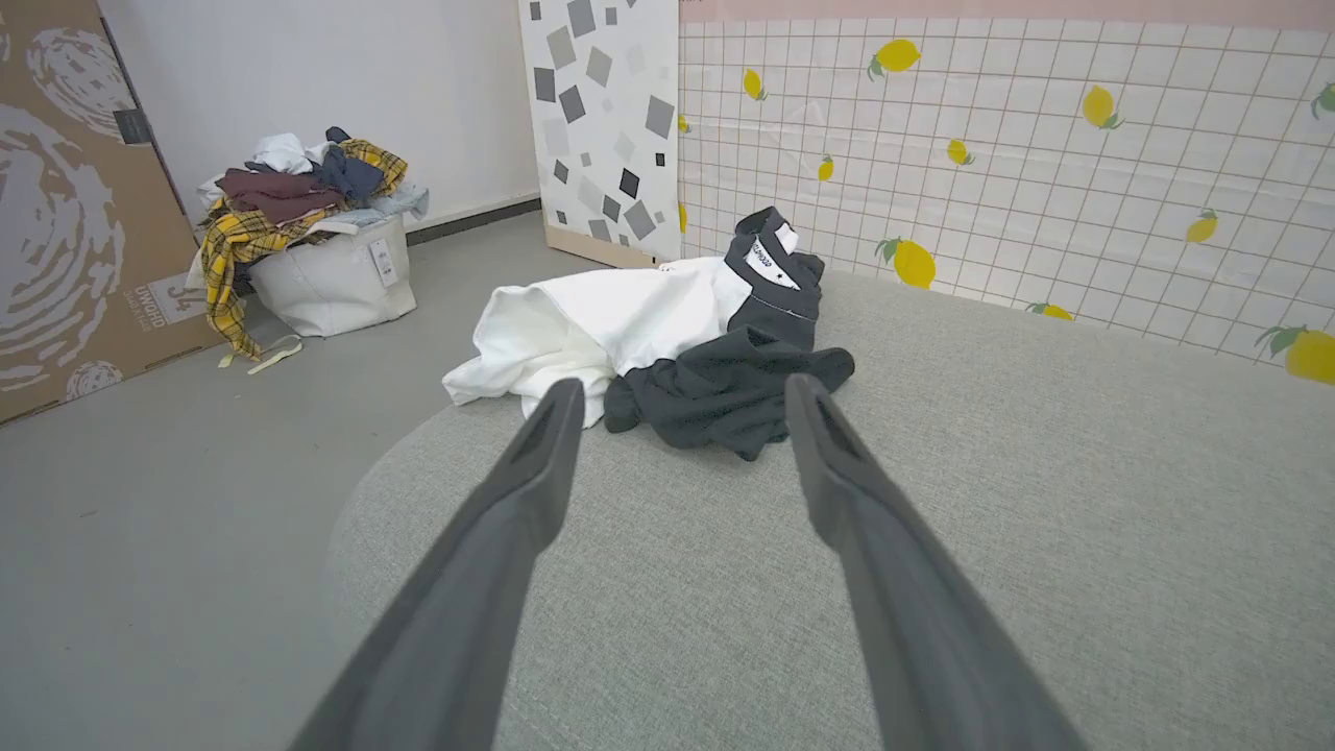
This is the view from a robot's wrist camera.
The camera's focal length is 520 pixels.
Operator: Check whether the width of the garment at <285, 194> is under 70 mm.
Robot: No
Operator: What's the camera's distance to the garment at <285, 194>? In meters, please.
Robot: Around 1.029 m.
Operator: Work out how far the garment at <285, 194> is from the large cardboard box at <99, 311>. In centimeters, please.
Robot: That's roughly 46.6 cm.
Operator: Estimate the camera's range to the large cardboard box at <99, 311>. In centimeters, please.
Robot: 101.5 cm from the camera.
